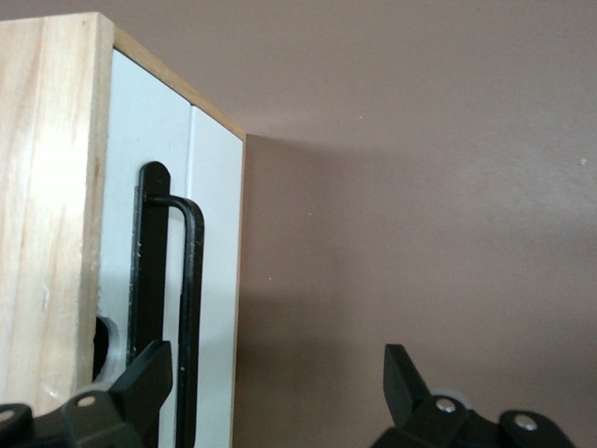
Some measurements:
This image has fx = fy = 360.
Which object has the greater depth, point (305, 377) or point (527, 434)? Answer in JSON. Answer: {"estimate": "point (305, 377)"}
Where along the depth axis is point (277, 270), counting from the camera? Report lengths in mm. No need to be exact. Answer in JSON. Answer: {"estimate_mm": 367}
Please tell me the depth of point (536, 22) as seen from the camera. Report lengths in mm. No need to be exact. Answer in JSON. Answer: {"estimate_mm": 328}
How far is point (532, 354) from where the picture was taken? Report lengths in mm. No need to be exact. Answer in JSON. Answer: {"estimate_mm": 315}
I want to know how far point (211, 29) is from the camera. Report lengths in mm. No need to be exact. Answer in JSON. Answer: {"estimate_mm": 394}
